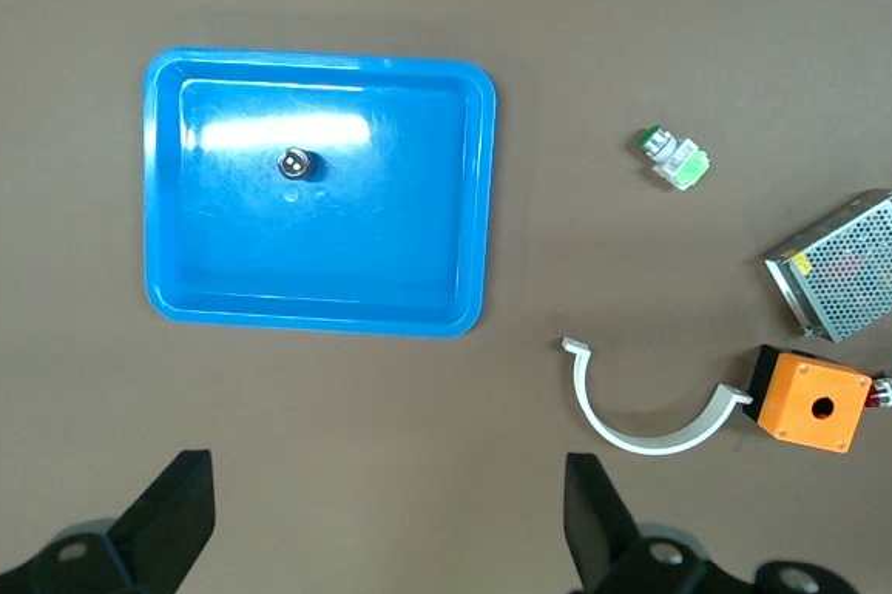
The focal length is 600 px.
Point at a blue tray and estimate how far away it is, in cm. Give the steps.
Pixel: (371, 243)
Opposite edges: (146, 183), (488, 201)
Span in the image = sqrt((488 - 146)^2 + (201 - 183)^2) = 342 px
True span ≈ 32.9 cm
Distance = focal length * true span / span in the image = 600 * 32.9 / 342 = 57.7 cm
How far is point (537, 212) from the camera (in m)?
0.60
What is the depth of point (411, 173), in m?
0.59
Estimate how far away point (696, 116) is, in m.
0.58
